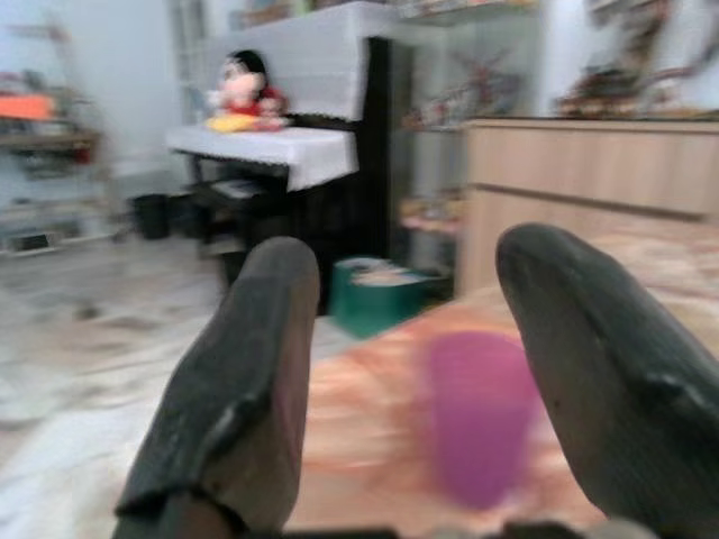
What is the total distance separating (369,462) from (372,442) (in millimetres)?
17

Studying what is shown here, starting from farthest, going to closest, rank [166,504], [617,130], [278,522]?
1. [617,130]
2. [278,522]
3. [166,504]

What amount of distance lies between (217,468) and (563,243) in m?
0.072

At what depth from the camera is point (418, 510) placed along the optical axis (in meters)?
0.246

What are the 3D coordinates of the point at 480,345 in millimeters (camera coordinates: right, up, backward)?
(72, -45, -258)

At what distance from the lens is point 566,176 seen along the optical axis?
1.027m

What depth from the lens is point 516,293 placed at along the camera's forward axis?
9.9 cm

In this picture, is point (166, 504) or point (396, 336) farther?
point (396, 336)

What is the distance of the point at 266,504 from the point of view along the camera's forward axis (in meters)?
0.085

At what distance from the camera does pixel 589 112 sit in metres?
0.987

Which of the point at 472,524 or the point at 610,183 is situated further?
the point at 610,183

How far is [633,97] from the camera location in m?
0.955

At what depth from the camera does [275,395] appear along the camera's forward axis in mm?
75

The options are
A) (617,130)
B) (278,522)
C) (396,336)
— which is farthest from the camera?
(617,130)

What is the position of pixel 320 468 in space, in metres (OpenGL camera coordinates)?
(-0.021, -0.124, -0.274)

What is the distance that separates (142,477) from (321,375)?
0.300 metres

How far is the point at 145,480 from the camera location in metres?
0.071

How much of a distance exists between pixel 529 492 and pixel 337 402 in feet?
0.461

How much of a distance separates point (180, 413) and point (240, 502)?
0.019 metres

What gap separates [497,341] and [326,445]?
0.130 meters

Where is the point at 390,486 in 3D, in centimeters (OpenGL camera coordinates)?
(2.0, -12.8, -26.1)

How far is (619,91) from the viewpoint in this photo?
38.40 inches

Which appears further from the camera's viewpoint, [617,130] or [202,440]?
[617,130]
